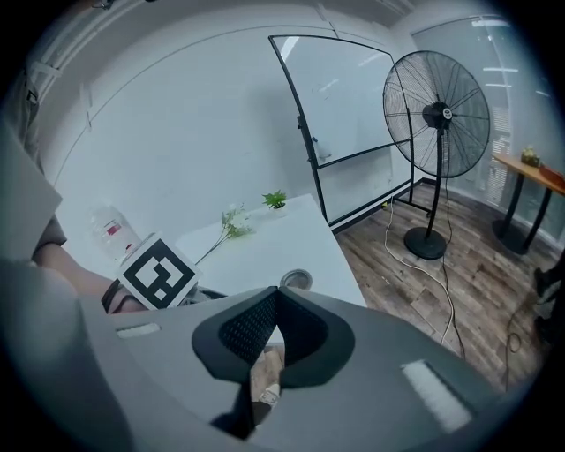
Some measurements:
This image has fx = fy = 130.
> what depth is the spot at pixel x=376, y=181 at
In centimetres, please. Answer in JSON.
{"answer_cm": 124.4}
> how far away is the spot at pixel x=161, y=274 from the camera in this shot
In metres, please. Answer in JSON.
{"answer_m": 0.096}
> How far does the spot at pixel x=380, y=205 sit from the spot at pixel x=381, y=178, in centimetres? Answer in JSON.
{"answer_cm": 33.2}
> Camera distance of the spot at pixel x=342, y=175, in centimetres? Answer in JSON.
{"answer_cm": 112.0}
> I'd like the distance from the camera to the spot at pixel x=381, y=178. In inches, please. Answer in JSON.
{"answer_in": 49.3}
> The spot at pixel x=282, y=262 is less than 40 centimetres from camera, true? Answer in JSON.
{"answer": true}
